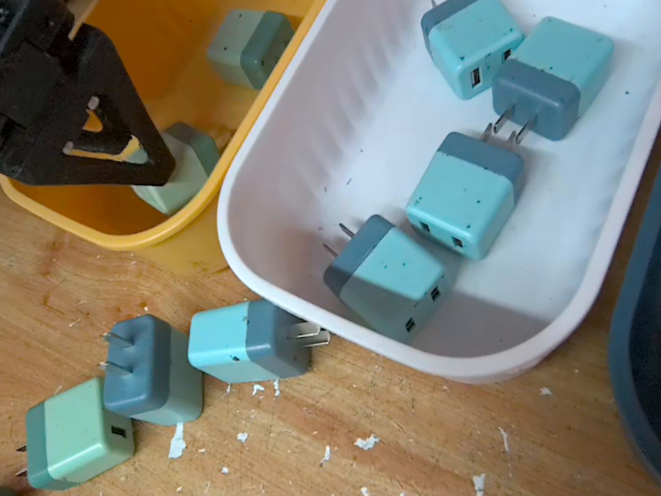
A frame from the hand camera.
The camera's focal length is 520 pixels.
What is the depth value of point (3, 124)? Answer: 0.212 m
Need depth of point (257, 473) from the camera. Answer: 0.245 m
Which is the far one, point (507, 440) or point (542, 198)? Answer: point (542, 198)
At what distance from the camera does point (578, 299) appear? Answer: 0.167 m
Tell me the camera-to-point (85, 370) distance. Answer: 0.308 m
